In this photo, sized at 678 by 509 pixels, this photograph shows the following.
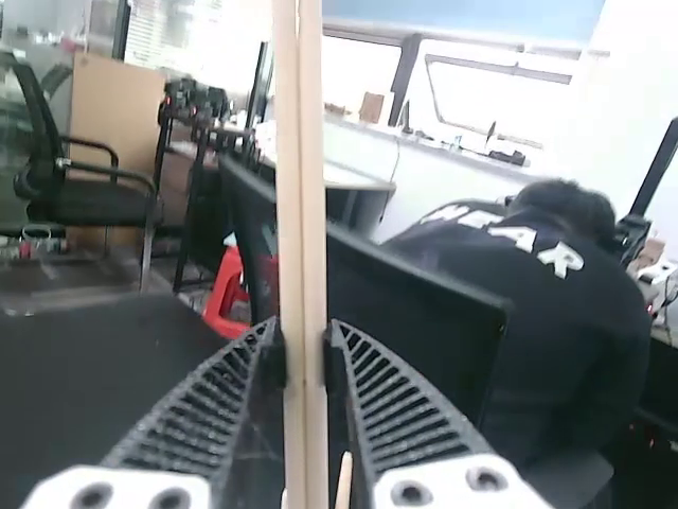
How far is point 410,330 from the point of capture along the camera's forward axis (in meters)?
0.47

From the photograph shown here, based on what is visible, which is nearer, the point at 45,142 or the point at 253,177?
the point at 253,177

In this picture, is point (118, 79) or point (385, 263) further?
point (118, 79)

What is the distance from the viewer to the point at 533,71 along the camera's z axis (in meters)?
2.12

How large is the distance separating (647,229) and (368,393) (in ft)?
3.88

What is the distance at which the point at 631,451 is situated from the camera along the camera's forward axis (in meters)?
1.42

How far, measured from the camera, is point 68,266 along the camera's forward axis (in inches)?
81.80

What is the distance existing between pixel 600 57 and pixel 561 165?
437mm

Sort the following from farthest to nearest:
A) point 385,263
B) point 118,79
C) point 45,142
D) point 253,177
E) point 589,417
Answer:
point 118,79
point 45,142
point 589,417
point 253,177
point 385,263

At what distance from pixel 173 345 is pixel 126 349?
0.166ft

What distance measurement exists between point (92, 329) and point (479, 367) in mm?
426

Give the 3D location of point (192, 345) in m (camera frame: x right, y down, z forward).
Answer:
(-0.167, 0.114, 0.572)

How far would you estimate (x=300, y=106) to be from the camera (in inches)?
4.61

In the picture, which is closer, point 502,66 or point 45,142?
point 45,142

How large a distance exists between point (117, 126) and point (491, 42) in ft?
5.72

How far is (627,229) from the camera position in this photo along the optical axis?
1047 millimetres

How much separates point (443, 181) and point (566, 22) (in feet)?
2.70

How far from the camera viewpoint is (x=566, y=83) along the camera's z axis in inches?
79.99

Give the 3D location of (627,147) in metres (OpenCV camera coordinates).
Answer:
(1.134, -0.388, 1.855)

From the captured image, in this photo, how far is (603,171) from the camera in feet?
6.30

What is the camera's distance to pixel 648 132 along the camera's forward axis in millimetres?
1803

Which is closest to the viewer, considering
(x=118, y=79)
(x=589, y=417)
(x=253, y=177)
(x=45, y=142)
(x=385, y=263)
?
(x=385, y=263)

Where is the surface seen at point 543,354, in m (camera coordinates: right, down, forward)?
(0.299, 0.150, 0.683)
